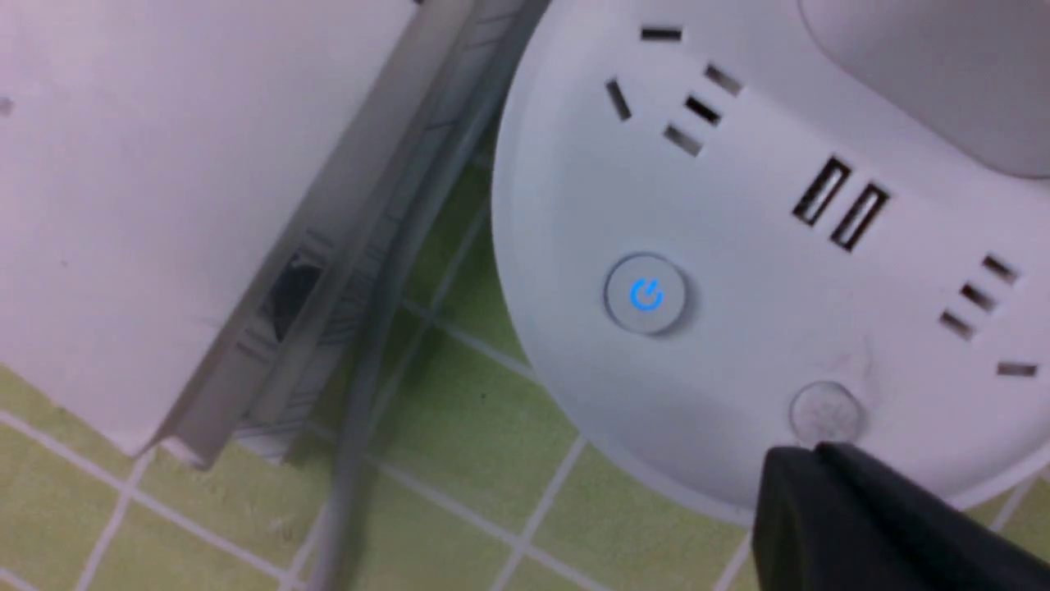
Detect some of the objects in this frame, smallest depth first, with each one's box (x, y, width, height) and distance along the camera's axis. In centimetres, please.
white plastic box: [0, 0, 485, 467]; 14.1 cm
round white plastic device: [493, 0, 557, 524]; 14.3 cm
gray cable: [306, 0, 244, 591]; 16.8 cm

